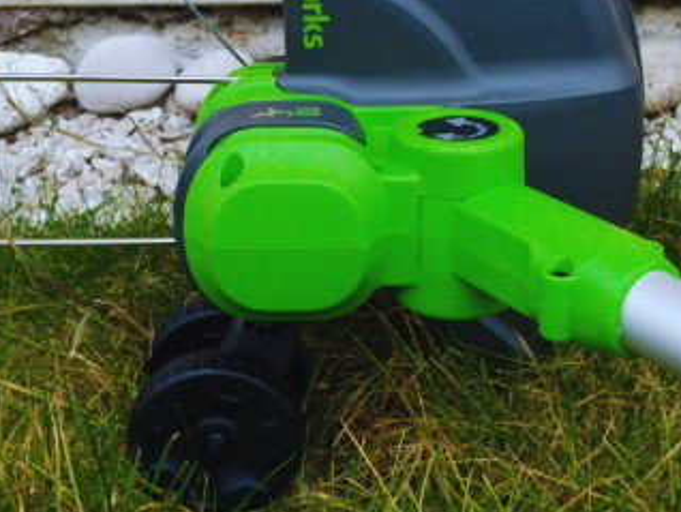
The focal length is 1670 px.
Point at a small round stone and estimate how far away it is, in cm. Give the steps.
Position in the image: (127, 67)
Edge pixels: (73, 93), (174, 50)
Size in the image = √((174 − 73)² + (93 − 50)²) = 110 px
Real size ≈ 7.0 cm
Depth = focal length × real size / size in the image = 1670 × 7.0 / 110 = 106.3 cm
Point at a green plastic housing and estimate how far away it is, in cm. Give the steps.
Position in the image: (397, 223)
Edge pixels: (187, 185), (675, 270)
Size in the image = √((675 − 187)² + (270 − 185)²) = 495 px
Real size ≈ 21.3 cm
Depth = focal length × real size / size in the image = 1670 × 21.3 / 495 = 71.9 cm
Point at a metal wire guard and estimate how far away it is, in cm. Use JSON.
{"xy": [22, 78], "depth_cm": 74.8}
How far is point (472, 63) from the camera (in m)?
0.771
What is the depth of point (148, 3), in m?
1.071
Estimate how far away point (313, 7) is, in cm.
75.9
